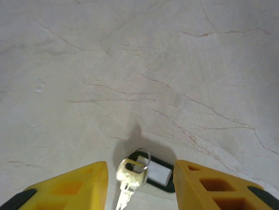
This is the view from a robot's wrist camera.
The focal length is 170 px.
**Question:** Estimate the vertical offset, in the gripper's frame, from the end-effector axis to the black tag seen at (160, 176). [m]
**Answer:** 0.04 m down.

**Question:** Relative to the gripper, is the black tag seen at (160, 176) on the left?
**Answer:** No.

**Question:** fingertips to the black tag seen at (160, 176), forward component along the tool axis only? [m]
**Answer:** 0.03 m.

